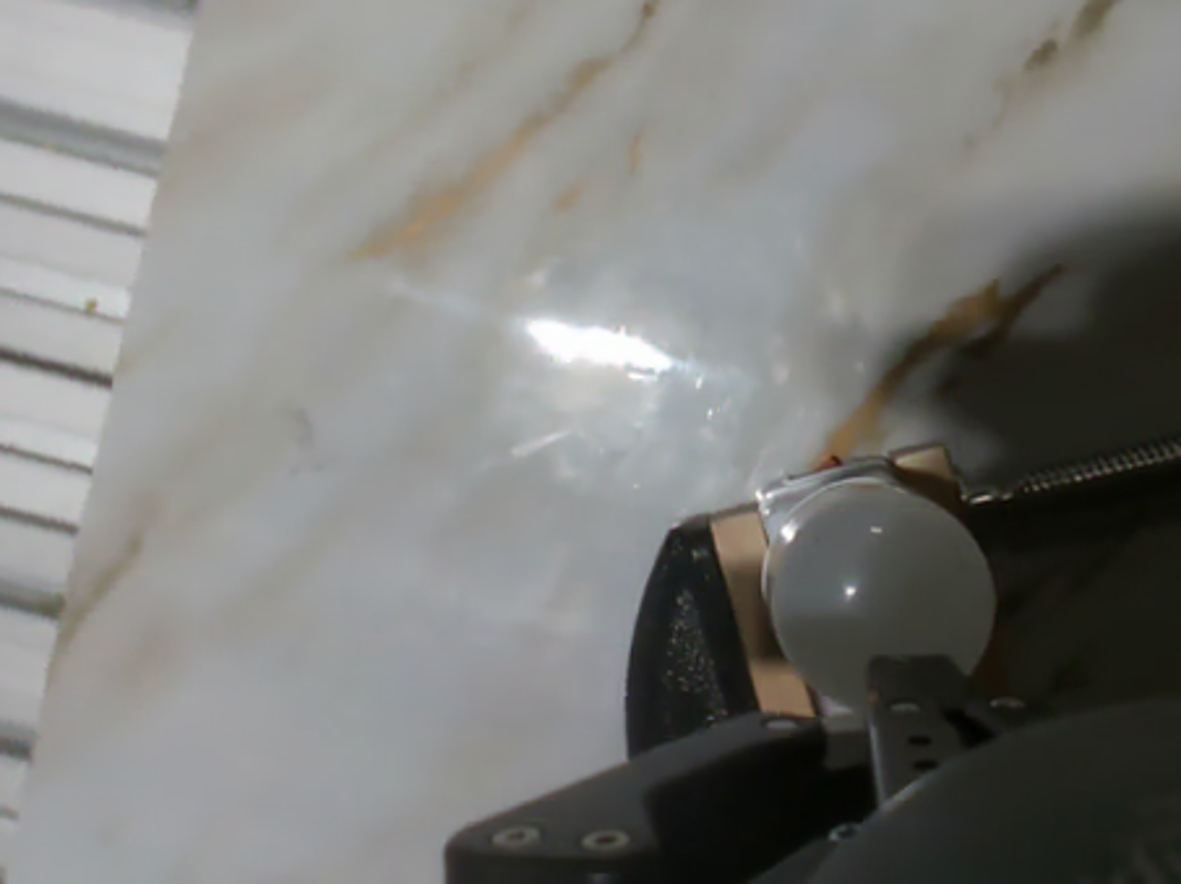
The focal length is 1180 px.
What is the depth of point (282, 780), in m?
0.36
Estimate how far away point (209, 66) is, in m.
0.36
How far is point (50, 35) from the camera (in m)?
0.36
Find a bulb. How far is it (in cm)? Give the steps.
Pixel: (879, 572)
Opposite edges: (772, 622), (982, 550)
Size in the image = sqrt((982 - 772)^2 + (622 - 550)^2) = 222 px
True size: about 4.7 cm
Distance = focal length * true size / size in the image = 1180 * 4.7 / 222 = 25.0 cm
